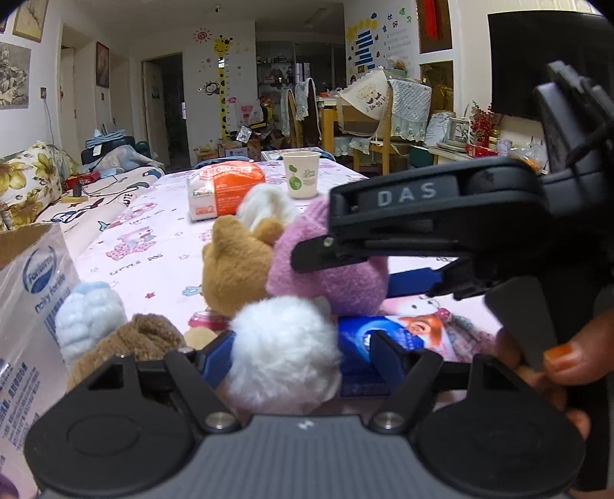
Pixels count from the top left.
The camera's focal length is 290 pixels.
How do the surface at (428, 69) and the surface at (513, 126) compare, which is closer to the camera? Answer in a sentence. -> The surface at (513, 126) is closer.
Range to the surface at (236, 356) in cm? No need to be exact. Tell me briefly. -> About 12 cm from the camera.
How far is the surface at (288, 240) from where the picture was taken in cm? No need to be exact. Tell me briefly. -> Estimated at 15 cm.
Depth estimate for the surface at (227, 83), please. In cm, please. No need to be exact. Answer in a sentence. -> It's about 298 cm away.
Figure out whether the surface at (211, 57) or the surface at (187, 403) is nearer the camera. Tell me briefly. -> Looks like the surface at (187, 403).
